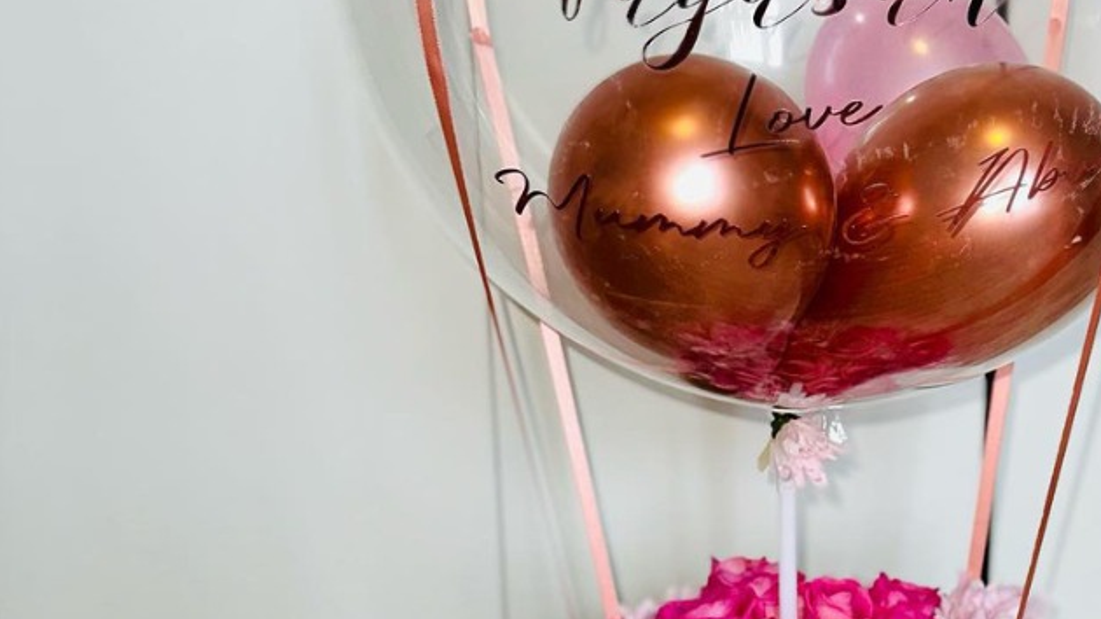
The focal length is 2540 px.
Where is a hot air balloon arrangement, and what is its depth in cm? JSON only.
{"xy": [811, 111], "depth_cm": 110.2}
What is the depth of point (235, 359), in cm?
155.0
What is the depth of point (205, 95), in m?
1.50
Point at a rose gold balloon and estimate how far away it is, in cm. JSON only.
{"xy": [960, 229], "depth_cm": 110.5}
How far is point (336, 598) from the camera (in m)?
1.61
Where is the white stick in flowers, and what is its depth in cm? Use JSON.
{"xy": [792, 476], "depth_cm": 124.2}
